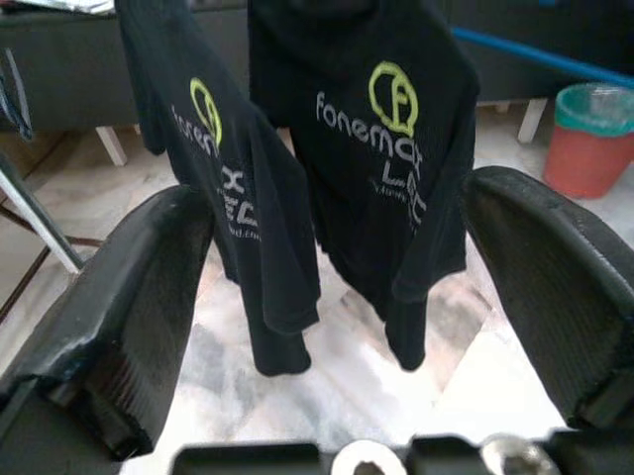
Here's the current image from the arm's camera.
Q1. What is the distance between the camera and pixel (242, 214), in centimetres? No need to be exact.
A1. 41

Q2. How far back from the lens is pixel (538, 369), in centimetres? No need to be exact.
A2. 8

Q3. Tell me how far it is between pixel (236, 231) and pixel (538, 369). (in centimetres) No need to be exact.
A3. 38

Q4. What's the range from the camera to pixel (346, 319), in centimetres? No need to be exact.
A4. 98

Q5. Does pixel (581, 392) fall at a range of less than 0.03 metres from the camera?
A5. No.

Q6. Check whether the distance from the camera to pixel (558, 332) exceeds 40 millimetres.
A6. Yes.

